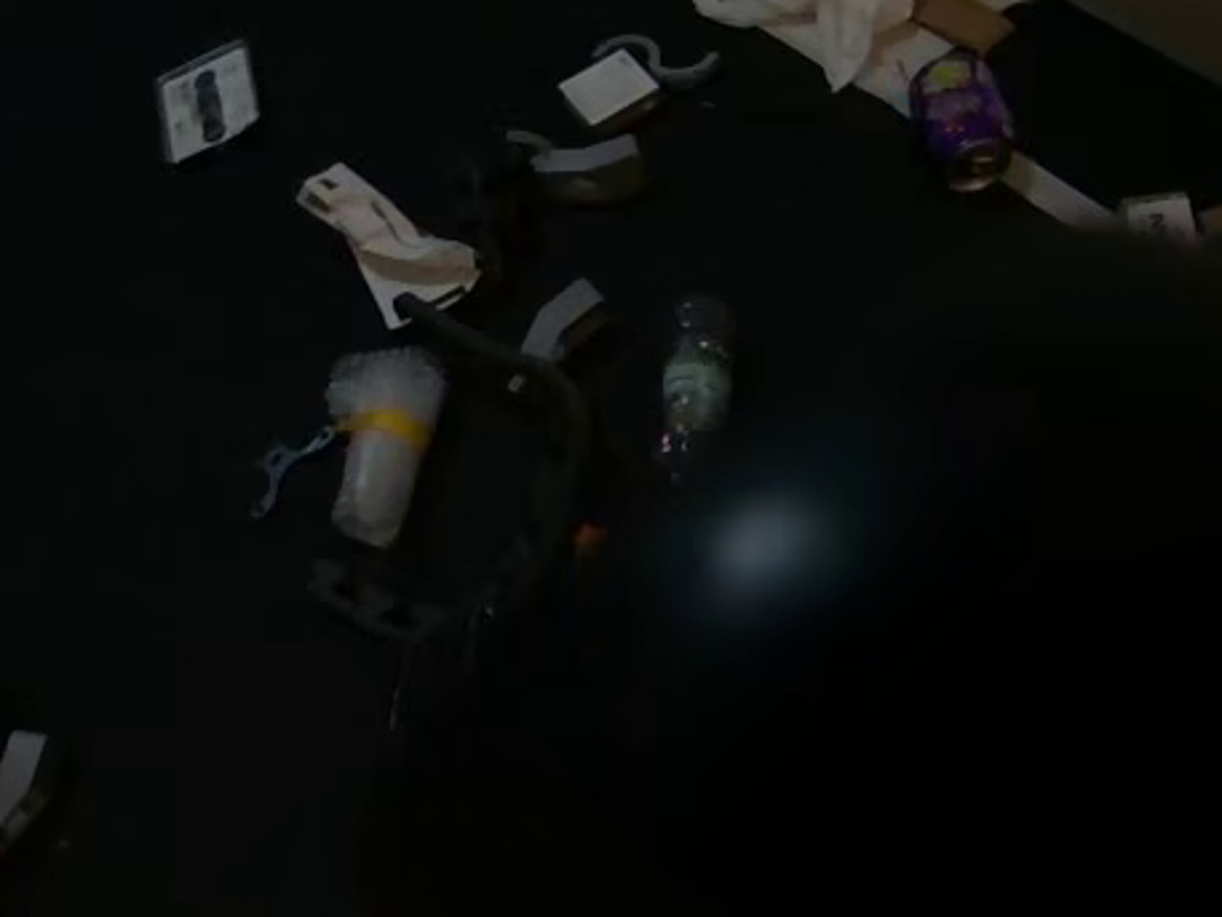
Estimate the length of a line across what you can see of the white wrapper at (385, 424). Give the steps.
True size ≈ 15.4 cm
Opposite edges: (385, 351), (385, 546)
Size in pixels = 546 - 351 = 195 px
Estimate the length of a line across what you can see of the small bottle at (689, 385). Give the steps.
True size ≈ 4.9 cm
Opposite edges: (663, 384), (732, 389)
Size in pixels = sqrt((732 - 663)^2 + (389 - 384)^2) = 69 px
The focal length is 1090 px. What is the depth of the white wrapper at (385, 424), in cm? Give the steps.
Distance = focal length * true size / size in pixels = 1090 * 15.4 / 195 = 86.1 cm
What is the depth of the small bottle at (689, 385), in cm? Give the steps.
Distance = focal length * true size / size in pixels = 1090 * 4.9 / 69 = 77.4 cm
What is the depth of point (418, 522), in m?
0.831
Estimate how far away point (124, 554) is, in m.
0.891
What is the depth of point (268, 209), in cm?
100.8
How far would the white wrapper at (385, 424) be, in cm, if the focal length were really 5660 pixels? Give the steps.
Distance = focal length * true size / size in pixels = 5660 * 15.4 / 195 = 447.0 cm
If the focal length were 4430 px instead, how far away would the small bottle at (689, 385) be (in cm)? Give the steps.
Distance = focal length * true size / size in pixels = 4430 * 4.9 / 69 = 314.6 cm
